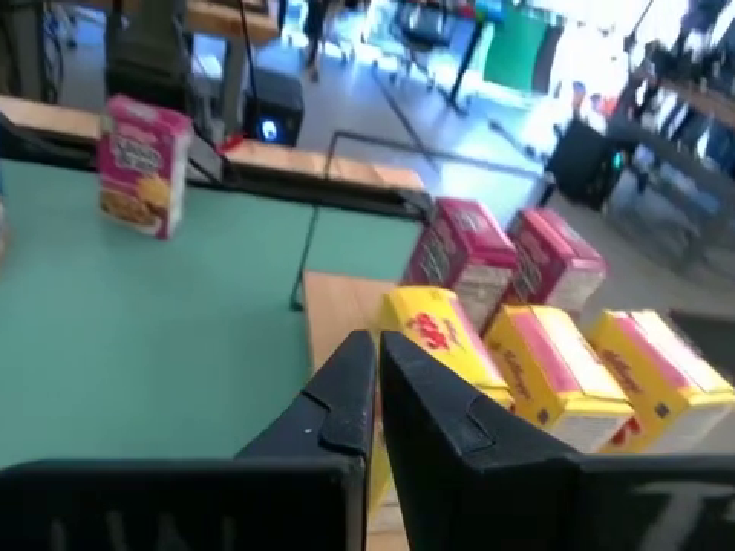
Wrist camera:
does the camera sit more than 700 cm from the point at x=311, y=72
Write 1 for yes and 0 for no.
0

does the camera sit more than 200 cm from the point at x=639, y=39
Write 1 for yes and 0 for no.
1

does the camera sit more than 30 cm from the point at x=175, y=276
Write 1 for yes and 0 for no.
1

